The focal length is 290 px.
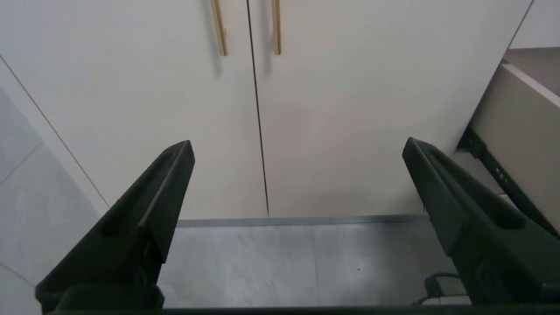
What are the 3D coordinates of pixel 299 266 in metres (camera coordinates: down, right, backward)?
(0.271, 0.058, -0.728)

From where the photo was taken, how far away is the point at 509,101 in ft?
1.53

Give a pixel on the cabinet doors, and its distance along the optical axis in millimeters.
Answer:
(250, 96), 480 millimeters

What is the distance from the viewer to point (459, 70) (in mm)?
452

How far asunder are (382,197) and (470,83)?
302mm

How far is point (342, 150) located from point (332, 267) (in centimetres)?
33.4

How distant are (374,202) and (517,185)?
10.92 inches

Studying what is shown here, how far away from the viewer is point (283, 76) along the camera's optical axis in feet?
1.50

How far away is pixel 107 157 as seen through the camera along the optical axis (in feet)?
1.87

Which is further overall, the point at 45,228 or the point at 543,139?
the point at 45,228

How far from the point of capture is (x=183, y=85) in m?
0.47

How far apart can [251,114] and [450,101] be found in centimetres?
34.9

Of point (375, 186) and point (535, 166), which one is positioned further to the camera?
point (375, 186)

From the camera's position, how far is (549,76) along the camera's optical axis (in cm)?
44.5

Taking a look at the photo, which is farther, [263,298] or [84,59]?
[263,298]

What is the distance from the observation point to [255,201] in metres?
0.67

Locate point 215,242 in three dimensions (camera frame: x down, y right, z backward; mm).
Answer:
(226, -168, -780)

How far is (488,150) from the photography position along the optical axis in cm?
52.0
